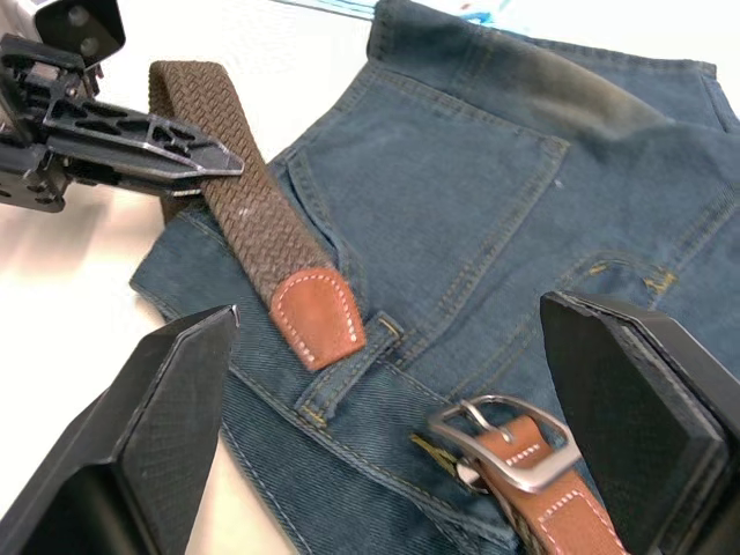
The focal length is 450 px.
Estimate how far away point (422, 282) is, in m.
0.193
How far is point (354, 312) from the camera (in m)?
0.173
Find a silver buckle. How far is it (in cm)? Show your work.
Location: (533, 480)
Endpoints: (458, 404), (565, 471)
Span in the image = sqrt((565 - 458)**2 + (471 - 404)**2) = 126 px
Real span ~ 3.8 cm
Distance from the camera = focal length * real span / span in the image = 450 * 3.8 / 126 = 13.6 cm
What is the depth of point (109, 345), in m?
0.181
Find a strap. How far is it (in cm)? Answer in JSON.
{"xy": [309, 297], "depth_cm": 17.3}
